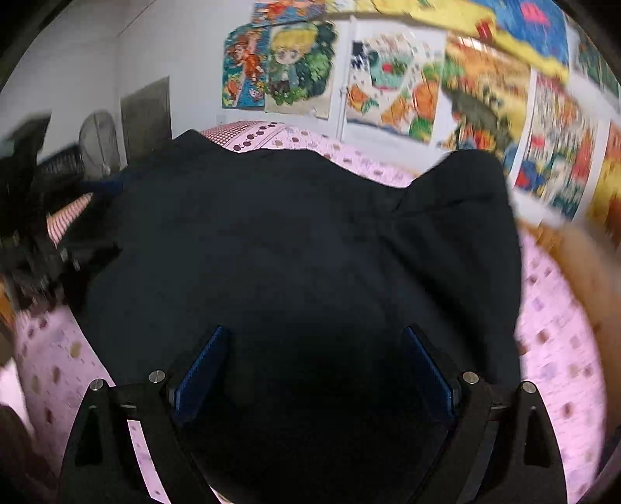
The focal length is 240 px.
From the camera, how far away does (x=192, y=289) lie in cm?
12.6

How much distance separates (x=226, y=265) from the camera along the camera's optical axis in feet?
0.46

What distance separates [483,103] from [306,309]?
0.68 metres

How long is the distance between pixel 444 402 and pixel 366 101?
28.13 inches

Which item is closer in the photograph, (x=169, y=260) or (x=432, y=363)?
(x=432, y=363)

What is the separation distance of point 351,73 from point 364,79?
1.71 inches

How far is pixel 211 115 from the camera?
83.7cm

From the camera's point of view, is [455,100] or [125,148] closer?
[455,100]

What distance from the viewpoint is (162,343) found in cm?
10.2

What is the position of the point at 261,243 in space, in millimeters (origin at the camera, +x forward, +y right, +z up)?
(153, -34, 11)

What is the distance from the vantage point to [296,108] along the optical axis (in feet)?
2.19

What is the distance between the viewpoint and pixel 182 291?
12.5cm

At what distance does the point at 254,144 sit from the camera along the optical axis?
1.483ft

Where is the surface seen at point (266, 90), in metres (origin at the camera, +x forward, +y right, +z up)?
(0.667, -0.164, 0.591)

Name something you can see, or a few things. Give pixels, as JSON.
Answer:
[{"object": "fan", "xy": [97, 143]}]

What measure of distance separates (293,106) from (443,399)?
824 mm

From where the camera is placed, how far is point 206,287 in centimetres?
12.8

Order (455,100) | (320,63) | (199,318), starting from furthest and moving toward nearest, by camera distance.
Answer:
(320,63), (455,100), (199,318)
